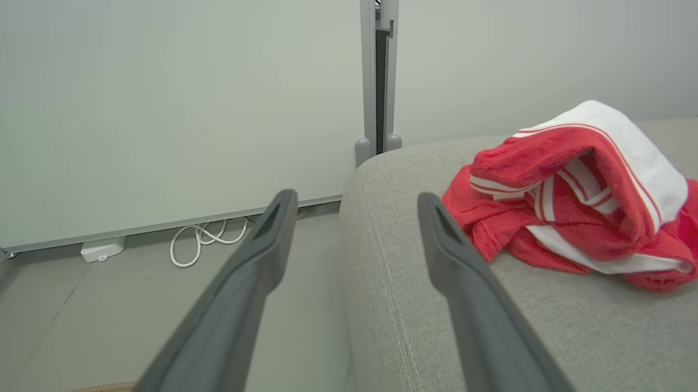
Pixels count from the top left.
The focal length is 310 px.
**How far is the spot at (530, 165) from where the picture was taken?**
roughly 8.9 in

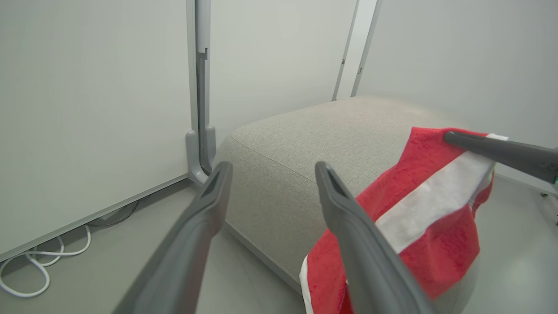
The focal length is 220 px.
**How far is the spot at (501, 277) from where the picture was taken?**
roughly 24.2 in

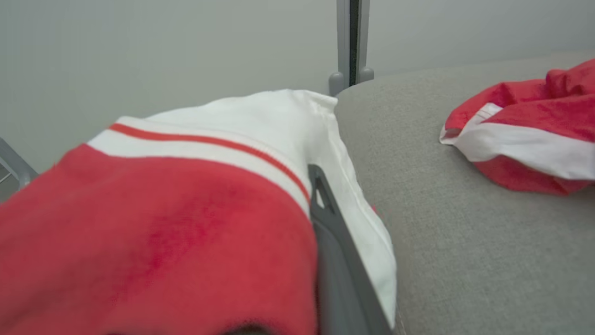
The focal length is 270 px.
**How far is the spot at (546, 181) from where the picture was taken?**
roughly 8.3 in

